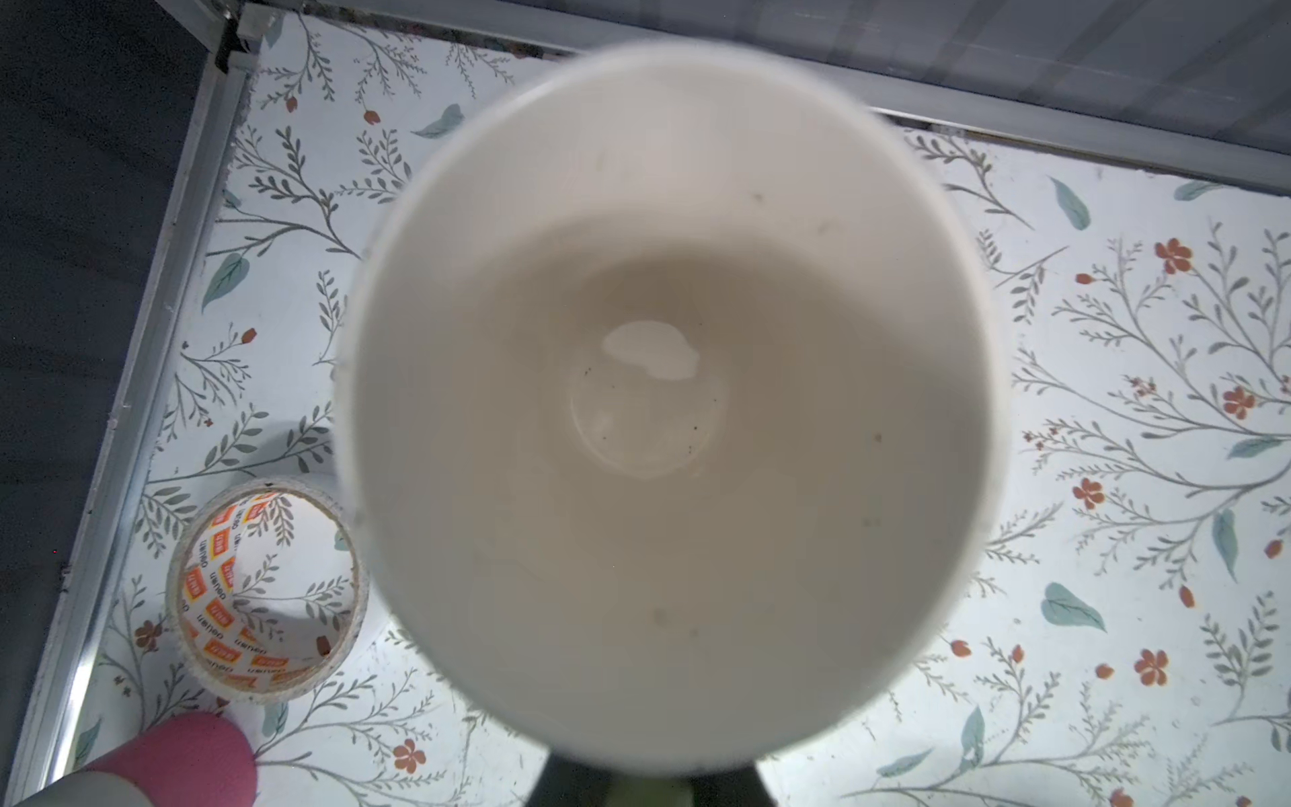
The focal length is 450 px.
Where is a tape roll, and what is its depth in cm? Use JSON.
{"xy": [271, 600], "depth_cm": 22.0}
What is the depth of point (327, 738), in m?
0.215
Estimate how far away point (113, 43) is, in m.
0.249
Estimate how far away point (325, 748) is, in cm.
21.5
